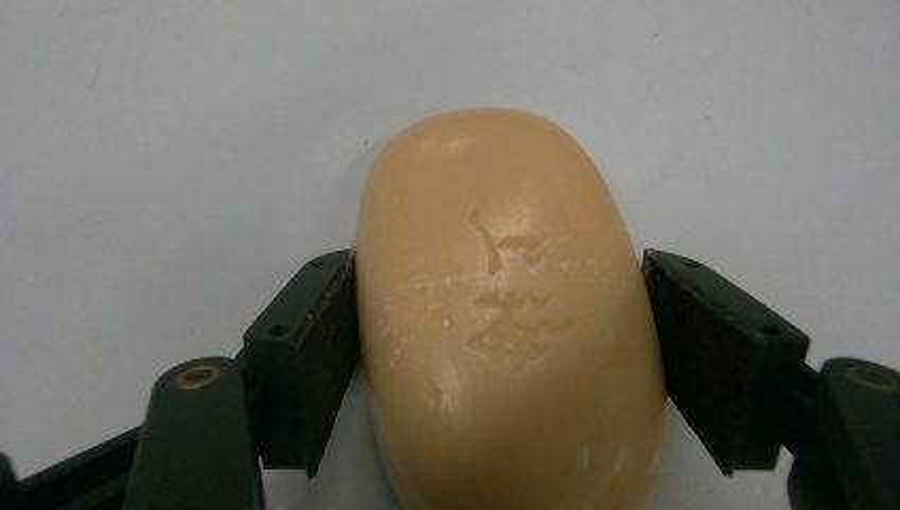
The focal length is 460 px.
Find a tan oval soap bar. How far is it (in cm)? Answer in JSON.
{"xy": [510, 349], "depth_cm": 7.2}
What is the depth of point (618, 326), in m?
0.076
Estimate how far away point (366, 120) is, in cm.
12.6
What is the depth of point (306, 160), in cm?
12.1
